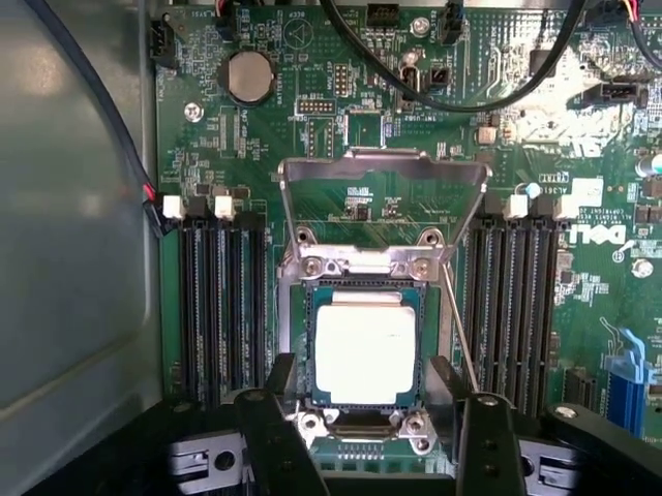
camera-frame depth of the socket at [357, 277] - 18 cm
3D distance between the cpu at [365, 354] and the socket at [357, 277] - 3 cm
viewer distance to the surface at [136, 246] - 16 cm
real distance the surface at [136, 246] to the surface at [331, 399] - 10 cm
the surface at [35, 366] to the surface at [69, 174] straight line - 6 cm
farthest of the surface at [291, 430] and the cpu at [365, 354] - the cpu at [365, 354]
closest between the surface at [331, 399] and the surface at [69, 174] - the surface at [69, 174]
